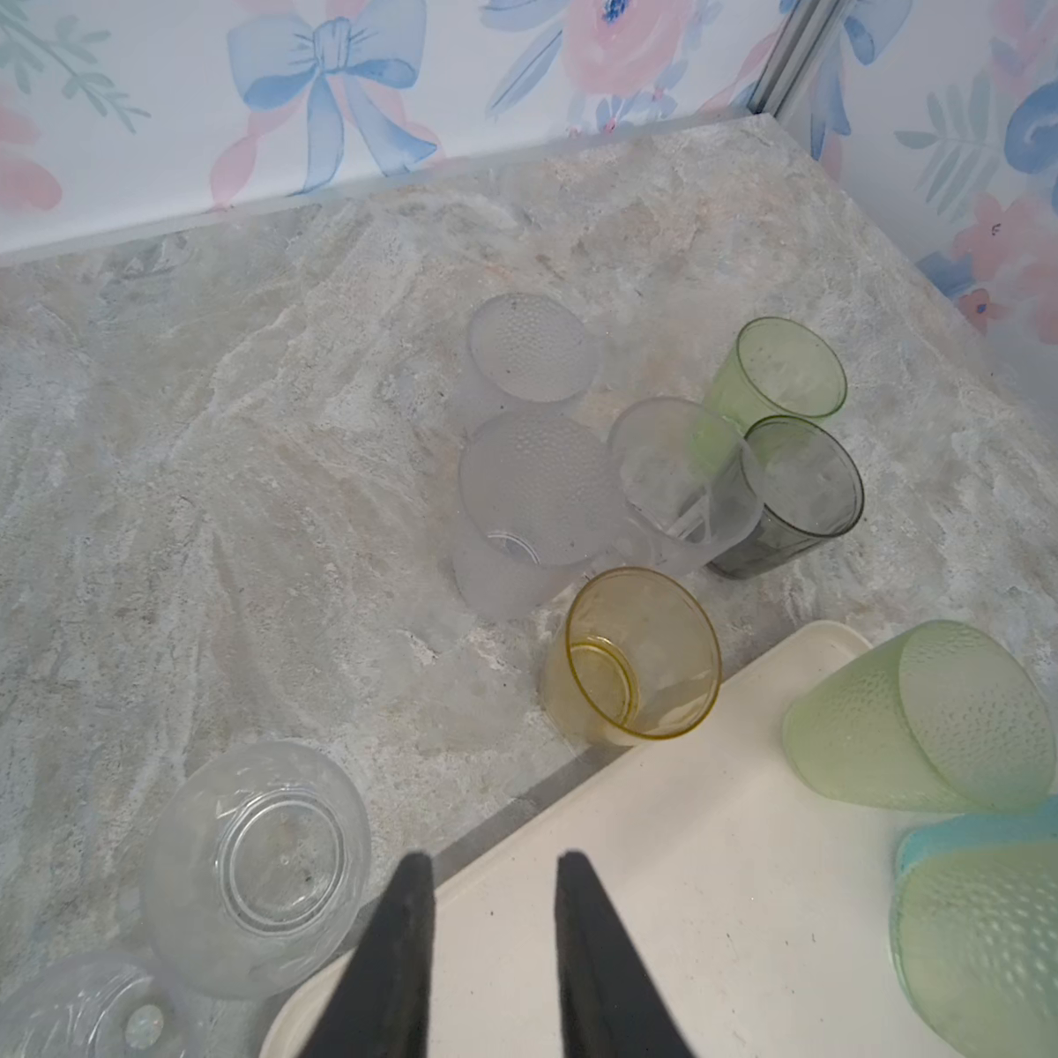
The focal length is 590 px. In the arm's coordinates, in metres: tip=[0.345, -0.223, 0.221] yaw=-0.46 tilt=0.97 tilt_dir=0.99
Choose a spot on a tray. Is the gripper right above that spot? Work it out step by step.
Tray: pixel (746, 872)
Spot straight below the gripper: (414, 886)
Offset right in the image ≈ 0.170 m
Offset up in the image ≈ 0.005 m
Image right, in the arm's axes = (cos(yaw), sin(yaw)) = (cos(-0.46), sin(-0.46)) = (0.896, -0.444)
Image up, in the arm's axes = (-sin(yaw), cos(yaw)) = (0.444, 0.896)
Move = offset right × image right + offset up × image up = 0.170 × (0.896, -0.444) + 0.005 × (0.444, 0.896) = (0.155, -0.071) m
Target = tip + move = (0.345, -0.223) + (0.155, -0.071) = (0.500, -0.294) m
Distance to move = √(0.155² + (-0.071)²) = 0.170 m
Lined up (within 0.02 m)? 0.170 ≥ 0.02, so no
